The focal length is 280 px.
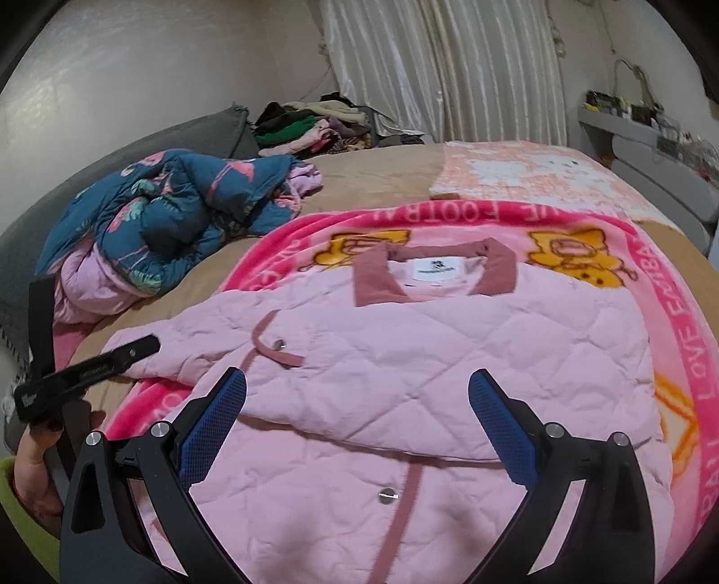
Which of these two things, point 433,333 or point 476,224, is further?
point 476,224

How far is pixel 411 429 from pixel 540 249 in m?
0.393

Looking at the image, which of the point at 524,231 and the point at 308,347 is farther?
the point at 524,231

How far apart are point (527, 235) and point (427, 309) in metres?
0.315

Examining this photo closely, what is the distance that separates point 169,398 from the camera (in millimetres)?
323

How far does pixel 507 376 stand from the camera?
0.202 m

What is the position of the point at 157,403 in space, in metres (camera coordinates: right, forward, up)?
(-0.304, 0.315, -0.165)

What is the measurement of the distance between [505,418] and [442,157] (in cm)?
121.8

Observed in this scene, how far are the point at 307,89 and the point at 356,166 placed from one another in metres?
1.876

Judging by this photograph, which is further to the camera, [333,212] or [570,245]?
[333,212]

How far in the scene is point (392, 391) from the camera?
219 mm

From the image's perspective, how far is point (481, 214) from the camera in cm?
50.0

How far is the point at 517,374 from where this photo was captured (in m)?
0.200

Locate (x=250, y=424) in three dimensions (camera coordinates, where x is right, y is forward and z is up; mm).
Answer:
(-112, 252, -135)

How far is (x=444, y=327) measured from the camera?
262 millimetres

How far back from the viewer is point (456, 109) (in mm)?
1903

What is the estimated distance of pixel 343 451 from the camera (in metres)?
0.213

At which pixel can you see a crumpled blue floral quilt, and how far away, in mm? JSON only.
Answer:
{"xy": [170, 215], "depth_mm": 654}

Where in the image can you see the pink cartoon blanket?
[674, 314]
